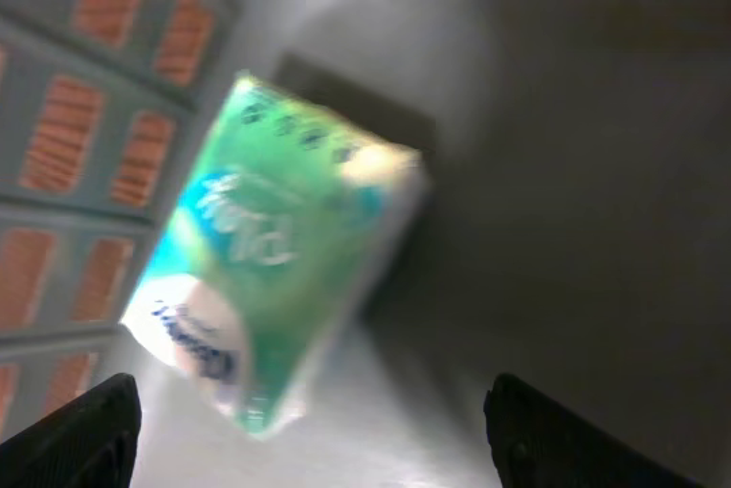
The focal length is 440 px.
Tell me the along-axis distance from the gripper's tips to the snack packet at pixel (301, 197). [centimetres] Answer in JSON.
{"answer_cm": 2}

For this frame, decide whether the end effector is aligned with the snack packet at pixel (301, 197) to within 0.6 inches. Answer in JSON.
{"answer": false}

